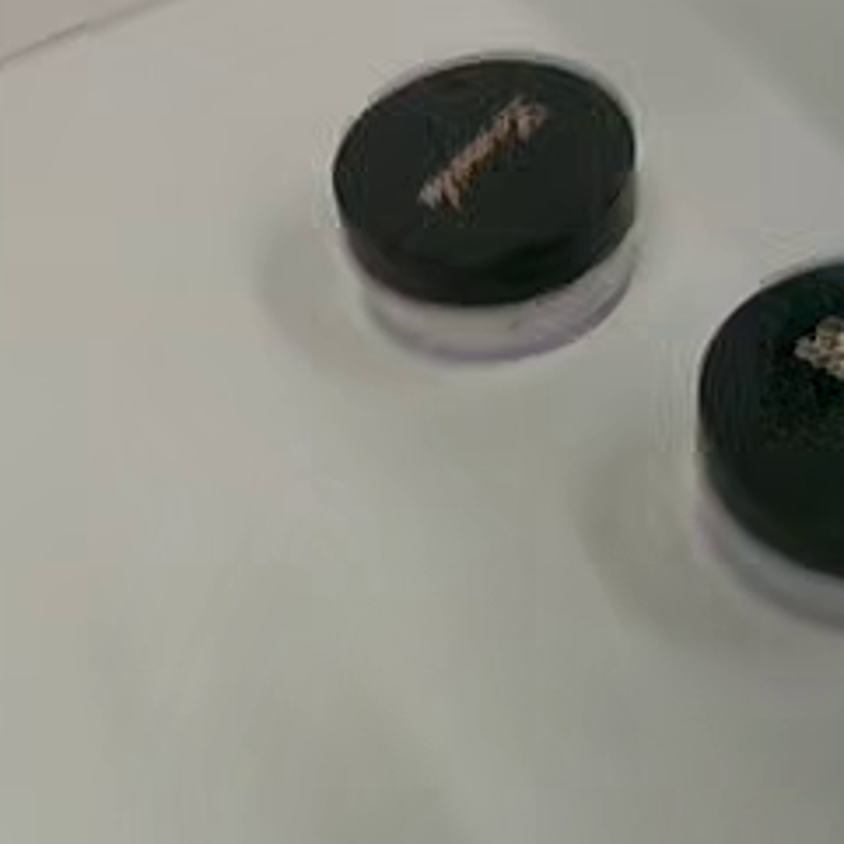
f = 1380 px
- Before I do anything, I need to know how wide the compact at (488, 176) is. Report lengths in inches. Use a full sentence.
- Edge to edge, the compact at (488, 176) spans 1.9 inches.
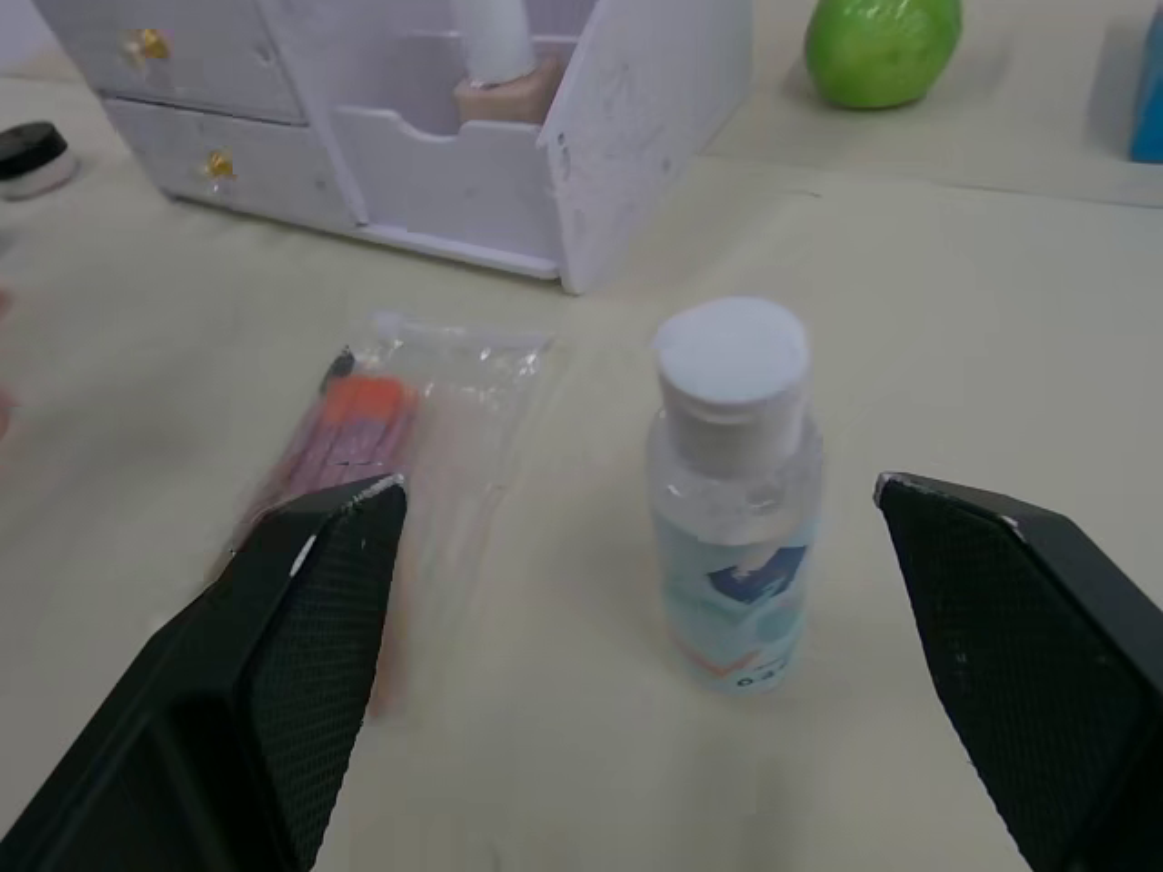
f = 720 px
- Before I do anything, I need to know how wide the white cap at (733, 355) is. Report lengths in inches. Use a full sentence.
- Edge to edge, the white cap at (733, 355) spans 0.8 inches.
